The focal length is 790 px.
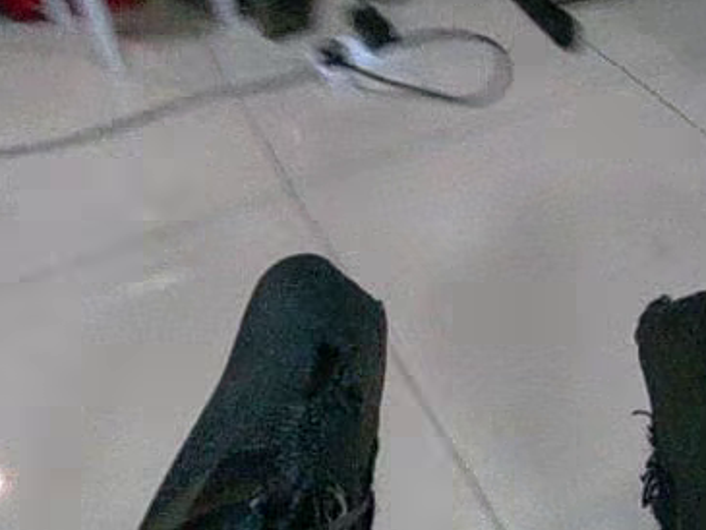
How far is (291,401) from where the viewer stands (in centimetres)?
7.1

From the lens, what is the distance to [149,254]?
3.175 feet

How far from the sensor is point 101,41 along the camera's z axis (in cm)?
125.6

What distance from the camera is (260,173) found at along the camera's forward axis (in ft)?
3.472

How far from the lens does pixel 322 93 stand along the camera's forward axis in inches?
46.54

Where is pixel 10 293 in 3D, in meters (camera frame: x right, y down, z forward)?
(-0.380, 0.031, 0.946)

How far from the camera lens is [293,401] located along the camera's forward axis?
7.1 cm

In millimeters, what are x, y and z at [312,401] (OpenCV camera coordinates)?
(-3, 12, 72)

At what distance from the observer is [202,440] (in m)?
0.071

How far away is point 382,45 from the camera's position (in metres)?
1.253

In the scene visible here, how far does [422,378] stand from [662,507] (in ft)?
2.465

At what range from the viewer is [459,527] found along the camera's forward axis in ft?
2.423

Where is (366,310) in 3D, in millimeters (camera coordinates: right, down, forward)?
(2, 5, 92)
